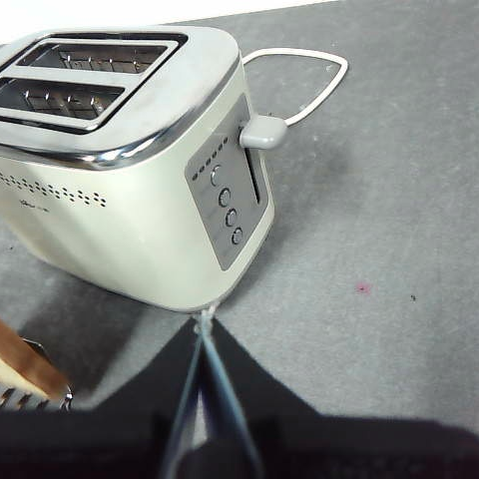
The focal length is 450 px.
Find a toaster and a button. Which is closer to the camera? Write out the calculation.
Toaster: at (113, 144), depth ≈ 25.4 cm
Button: at (226, 195), depth ≈ 31.5 cm
Depths: 25.4 < 31.5
Closer to the camera: toaster
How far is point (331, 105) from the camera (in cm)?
52.3
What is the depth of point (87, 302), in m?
0.42
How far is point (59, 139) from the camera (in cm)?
27.0
